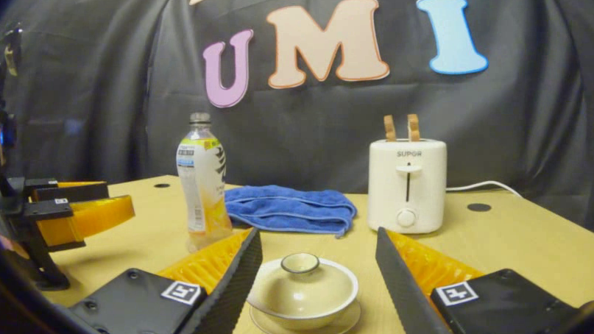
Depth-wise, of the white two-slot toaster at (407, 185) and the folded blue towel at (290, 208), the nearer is the white two-slot toaster.
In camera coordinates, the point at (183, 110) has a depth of 0.99 m.
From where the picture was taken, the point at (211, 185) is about 0.31 m away.
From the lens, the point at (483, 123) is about 0.51 m away.
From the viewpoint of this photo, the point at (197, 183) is 0.30 m away.
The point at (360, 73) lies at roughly 0.66 m from the camera.
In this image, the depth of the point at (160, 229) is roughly 0.42 m.
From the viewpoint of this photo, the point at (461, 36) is 0.48 m away.
